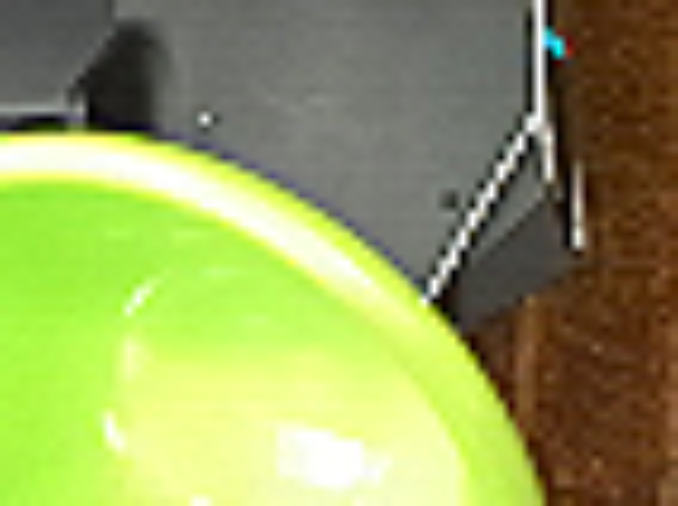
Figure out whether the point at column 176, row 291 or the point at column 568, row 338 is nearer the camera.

The point at column 176, row 291 is closest.

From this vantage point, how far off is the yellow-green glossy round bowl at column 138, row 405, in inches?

Roughly 6.7 inches from the viewpoint.

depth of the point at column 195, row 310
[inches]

Its depth is about 7.0 inches.

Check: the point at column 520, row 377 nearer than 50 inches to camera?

Yes.

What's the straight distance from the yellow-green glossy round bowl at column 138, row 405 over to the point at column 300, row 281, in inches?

I get 1.7 inches.

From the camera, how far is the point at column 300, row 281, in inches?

6.1 inches from the camera.

